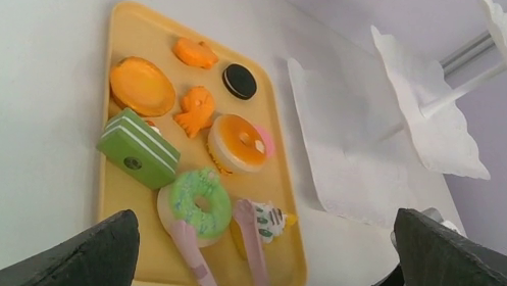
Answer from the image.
### Choose right or left: which side of the gripper is the black round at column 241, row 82 on in the image?
A. left
B. right
A.

### Which one, the yellow tray at column 144, row 33 or the green donut, is closer to the gripper's fingertips?
A. the green donut
B. the yellow tray
A.

### Quick one: in the image, is the black round down or up from the yellow tray at column 144, row 33?
A. down
B. up
A.

